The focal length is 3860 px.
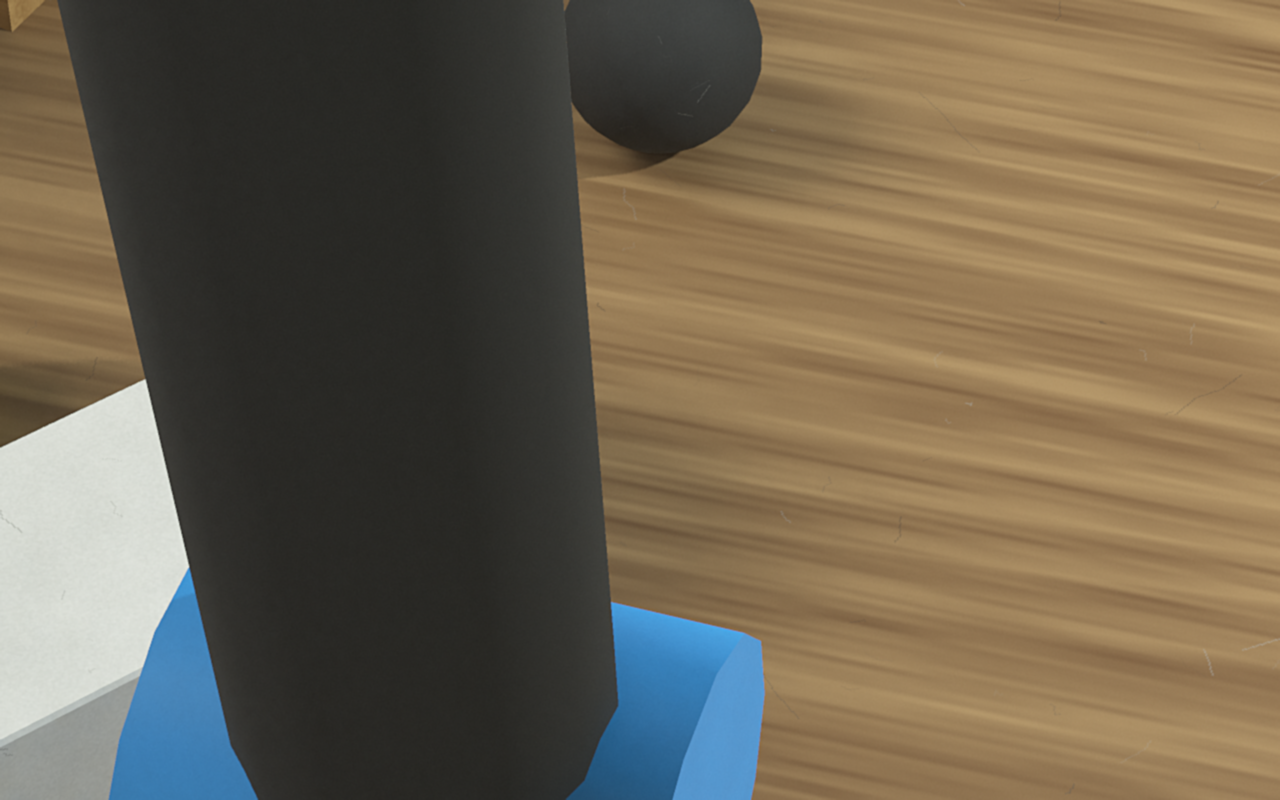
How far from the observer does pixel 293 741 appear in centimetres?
46.2

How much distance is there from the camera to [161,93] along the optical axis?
14.49 inches

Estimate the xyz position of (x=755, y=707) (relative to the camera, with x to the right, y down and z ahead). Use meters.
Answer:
(0.016, 0.042, 0.526)

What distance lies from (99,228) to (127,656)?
0.178m

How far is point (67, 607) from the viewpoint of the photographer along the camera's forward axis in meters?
0.643

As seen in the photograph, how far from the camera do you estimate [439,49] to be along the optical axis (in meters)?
0.364

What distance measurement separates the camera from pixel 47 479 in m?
0.664

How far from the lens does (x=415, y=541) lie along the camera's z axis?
0.423 meters

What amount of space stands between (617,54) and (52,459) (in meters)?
0.171

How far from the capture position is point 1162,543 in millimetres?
732

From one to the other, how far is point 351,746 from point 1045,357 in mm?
336

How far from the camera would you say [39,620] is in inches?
25.23

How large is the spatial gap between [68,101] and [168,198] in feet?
1.473

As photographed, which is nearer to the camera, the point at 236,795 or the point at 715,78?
the point at 236,795

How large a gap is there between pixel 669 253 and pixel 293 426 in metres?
0.388

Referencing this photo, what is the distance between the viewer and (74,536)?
655 millimetres

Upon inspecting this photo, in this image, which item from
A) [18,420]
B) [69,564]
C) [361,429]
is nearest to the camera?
[361,429]

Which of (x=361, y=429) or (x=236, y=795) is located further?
(x=236, y=795)

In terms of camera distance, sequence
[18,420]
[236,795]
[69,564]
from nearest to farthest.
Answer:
[236,795] < [69,564] < [18,420]

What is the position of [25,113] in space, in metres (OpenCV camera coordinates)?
(-0.131, -0.061, 0.820)

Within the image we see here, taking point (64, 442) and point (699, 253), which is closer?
point (64, 442)

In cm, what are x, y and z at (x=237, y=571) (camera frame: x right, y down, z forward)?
(-4.6, 1.9, 43.6)

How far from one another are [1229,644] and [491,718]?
289 millimetres
